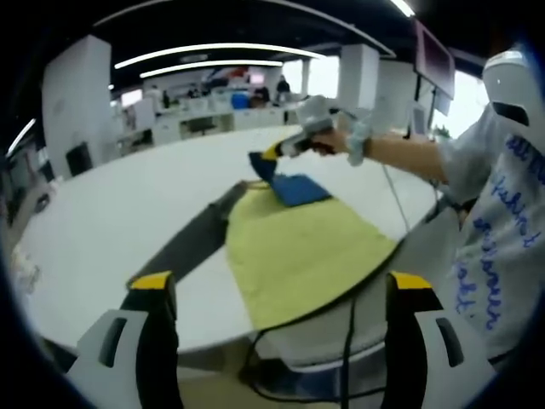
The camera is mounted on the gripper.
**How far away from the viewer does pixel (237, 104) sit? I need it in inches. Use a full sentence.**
Along the camera's viewing axis, pixel (237, 104) is 93.4in out.

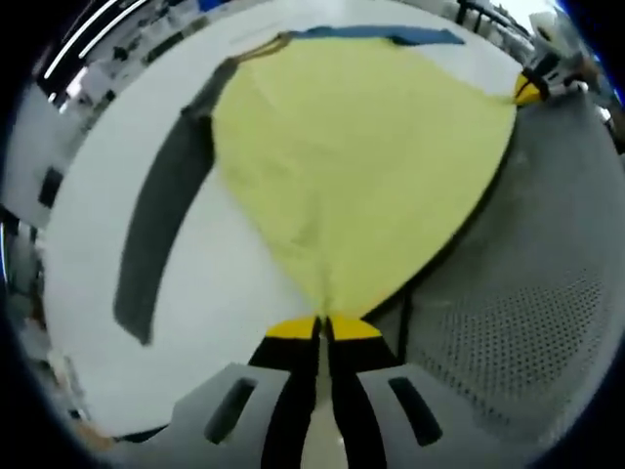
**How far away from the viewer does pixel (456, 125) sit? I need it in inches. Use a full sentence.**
Along the camera's viewing axis, pixel (456, 125) is 7.0in out.

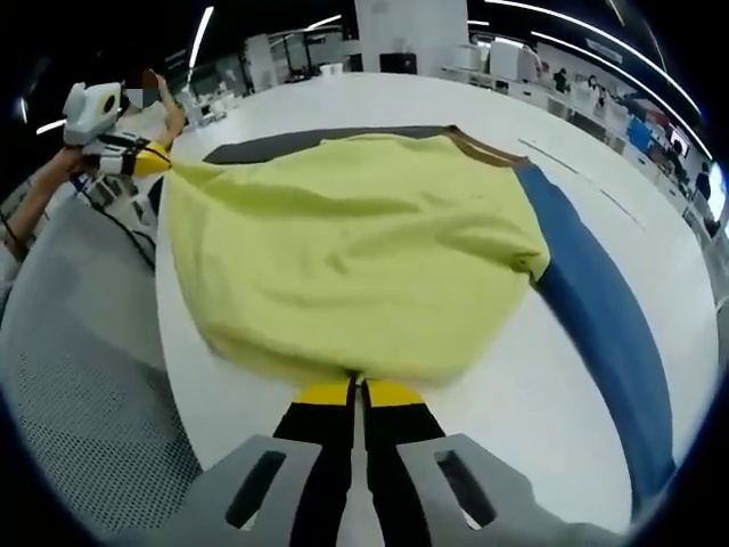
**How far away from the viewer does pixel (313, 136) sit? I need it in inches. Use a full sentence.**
Along the camera's viewing axis, pixel (313, 136) is 13.6in out.

